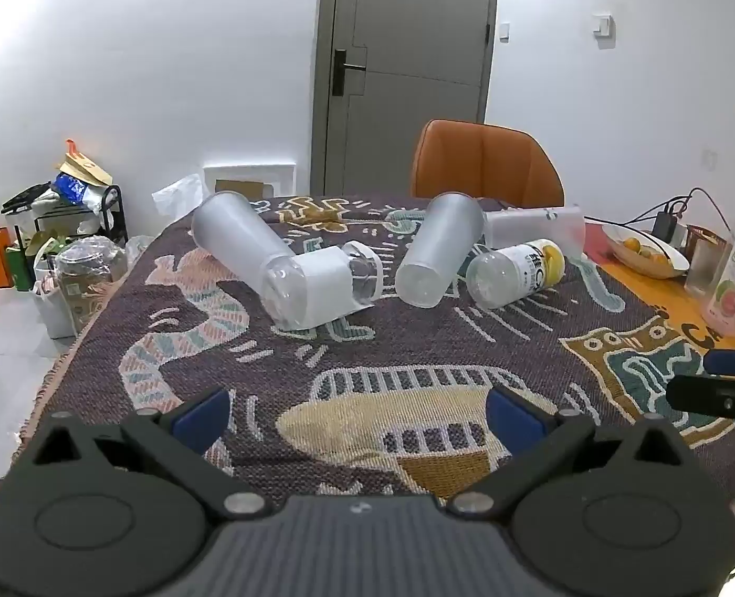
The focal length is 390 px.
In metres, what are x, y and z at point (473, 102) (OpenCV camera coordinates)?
(0.533, -0.977, 1.732)

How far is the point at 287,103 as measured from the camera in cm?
159.3

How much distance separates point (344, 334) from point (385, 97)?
1.625m

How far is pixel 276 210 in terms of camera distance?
24.58 inches

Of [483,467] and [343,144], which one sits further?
[343,144]

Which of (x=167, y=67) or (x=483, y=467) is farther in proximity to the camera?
(x=167, y=67)

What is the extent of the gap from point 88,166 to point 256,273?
1.714 m

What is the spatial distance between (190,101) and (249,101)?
277 millimetres

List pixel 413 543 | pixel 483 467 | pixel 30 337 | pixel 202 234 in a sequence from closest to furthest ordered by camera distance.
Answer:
pixel 413 543, pixel 483 467, pixel 202 234, pixel 30 337

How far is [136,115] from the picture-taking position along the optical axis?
1.448 metres

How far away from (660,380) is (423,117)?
171.6 cm

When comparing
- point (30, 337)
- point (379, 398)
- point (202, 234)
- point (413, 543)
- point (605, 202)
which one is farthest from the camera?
point (30, 337)

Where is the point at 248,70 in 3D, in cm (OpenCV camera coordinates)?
(-52.7, -102.1, 147.5)

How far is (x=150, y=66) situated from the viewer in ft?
4.424

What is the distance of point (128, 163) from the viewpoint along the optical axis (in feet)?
5.096

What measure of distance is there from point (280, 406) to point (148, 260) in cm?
31.3

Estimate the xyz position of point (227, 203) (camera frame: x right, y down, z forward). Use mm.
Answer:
(-159, -108, 416)

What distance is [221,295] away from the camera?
387 mm

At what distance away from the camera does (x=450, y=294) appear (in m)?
0.432

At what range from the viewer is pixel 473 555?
43mm

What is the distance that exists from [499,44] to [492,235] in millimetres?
1570

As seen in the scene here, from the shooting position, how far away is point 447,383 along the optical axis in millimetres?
310

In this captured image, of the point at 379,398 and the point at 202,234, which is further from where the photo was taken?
the point at 202,234
